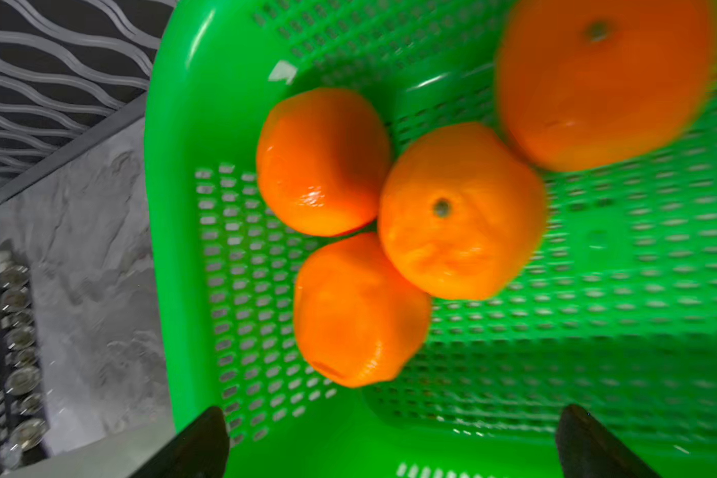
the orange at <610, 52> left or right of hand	Right.
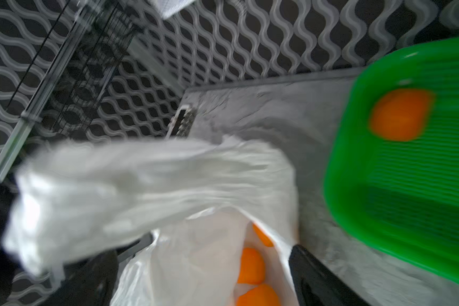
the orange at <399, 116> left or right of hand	Right.
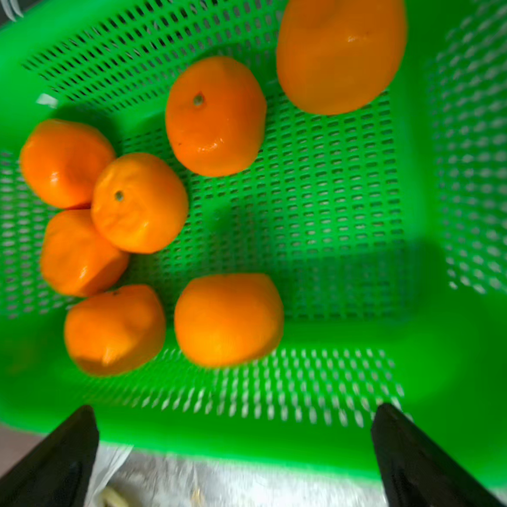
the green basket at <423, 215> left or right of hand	Right.
